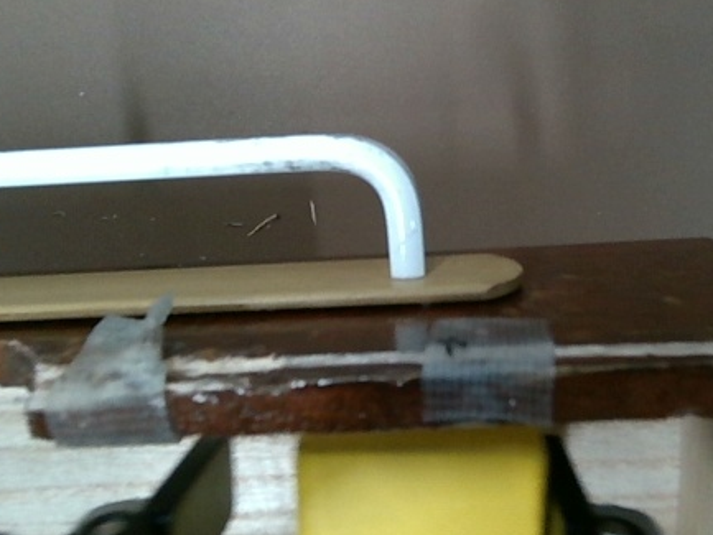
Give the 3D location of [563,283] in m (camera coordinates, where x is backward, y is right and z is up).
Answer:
(-0.132, 0.044, -0.004)

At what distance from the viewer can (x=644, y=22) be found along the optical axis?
24.7 centimetres

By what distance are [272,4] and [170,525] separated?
212 mm

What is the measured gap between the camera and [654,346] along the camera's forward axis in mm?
96

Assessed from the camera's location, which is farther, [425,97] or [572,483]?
[425,97]

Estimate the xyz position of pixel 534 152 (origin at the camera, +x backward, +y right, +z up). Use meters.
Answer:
(-0.269, 0.078, 0.050)

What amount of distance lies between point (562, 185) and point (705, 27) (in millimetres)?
88

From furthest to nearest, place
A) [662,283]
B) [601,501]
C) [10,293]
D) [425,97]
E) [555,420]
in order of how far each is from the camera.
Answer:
[425,97]
[601,501]
[10,293]
[662,283]
[555,420]

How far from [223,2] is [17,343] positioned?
18.9 centimetres

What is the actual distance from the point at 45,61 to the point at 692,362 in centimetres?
28.7

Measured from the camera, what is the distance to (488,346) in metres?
0.10

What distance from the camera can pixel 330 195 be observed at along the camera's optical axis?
287 mm

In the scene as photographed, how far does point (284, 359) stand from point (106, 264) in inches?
9.01

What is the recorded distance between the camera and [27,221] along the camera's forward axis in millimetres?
309

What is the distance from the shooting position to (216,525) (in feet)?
0.50

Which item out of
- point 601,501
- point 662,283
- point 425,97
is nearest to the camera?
point 662,283

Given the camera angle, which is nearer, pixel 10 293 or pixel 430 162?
pixel 10 293

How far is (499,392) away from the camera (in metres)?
0.10

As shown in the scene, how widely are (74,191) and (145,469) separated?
0.519ft

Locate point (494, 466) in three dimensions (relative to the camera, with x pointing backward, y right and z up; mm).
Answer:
(-120, 26, -37)

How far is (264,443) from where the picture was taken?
18.6 centimetres

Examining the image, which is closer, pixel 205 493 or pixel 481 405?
pixel 481 405

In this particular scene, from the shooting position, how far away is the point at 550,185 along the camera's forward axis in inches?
10.72
